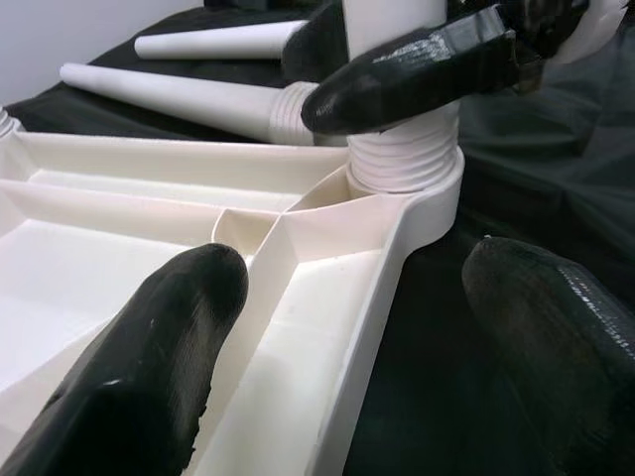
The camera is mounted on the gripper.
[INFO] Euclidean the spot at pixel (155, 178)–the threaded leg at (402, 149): 169 mm.
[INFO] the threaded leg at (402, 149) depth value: 153 mm.
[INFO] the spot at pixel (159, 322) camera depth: 63 mm.
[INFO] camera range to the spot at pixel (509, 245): 89 mm.
